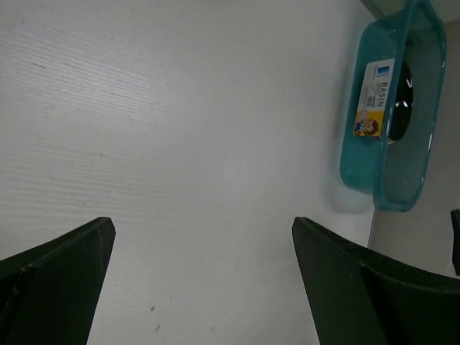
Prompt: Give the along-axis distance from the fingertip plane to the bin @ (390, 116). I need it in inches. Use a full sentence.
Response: The approach depth from the fingertips to the bin @ (390, 116) is about 11.8 in.

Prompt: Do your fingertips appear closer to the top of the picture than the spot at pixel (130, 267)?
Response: Yes.

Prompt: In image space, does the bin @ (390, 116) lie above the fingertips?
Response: Yes.

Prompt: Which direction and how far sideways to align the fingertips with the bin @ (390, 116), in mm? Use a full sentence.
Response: The left/right displacement of the bin @ (390, 116) relative to the tool tip is 280 mm to the right.

